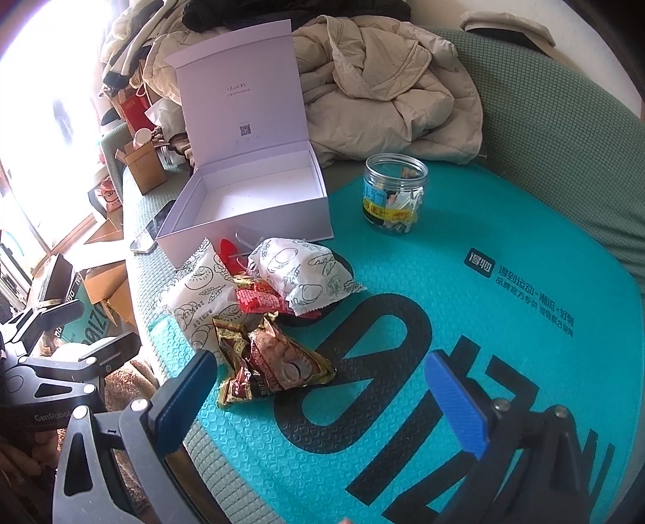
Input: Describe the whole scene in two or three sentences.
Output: A large teal sheet with bold black lettering is spread over a grey-green textured sofa, with an open pale lavender box, a clear jar and several crumpled wrappers on or beside it. A puffy beige jacket and other clothes are piled at the back, while cardboard boxes and a bright window are on the left. Black gripper jaws with blue pads reach in from the bottom corners.
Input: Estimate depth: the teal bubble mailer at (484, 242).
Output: 28 centimeters
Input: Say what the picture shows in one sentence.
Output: The picture shows black grippers in front of a cluttered sofa holding snack wrappers, a clear jar, an open box, clothing and a big teal sheet with black lettering.
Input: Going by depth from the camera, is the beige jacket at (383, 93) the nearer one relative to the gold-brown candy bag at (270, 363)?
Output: no
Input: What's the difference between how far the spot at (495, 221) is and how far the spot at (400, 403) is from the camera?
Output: 13 centimeters
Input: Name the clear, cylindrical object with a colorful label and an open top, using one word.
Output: Jar
